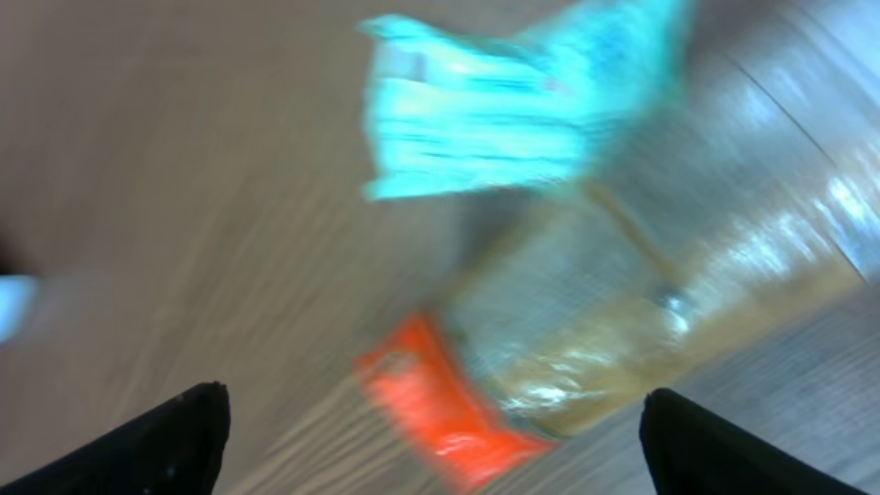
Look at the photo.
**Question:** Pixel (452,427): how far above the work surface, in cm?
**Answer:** About 4.3 cm.

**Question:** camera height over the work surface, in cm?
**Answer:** About 20.8 cm.

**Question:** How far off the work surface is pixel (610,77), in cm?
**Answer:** About 1.8 cm.

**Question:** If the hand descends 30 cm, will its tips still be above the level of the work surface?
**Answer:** Nope.

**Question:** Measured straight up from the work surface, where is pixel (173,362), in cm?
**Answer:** About 0.0 cm.

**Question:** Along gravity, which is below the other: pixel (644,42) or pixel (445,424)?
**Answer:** Pixel (644,42).

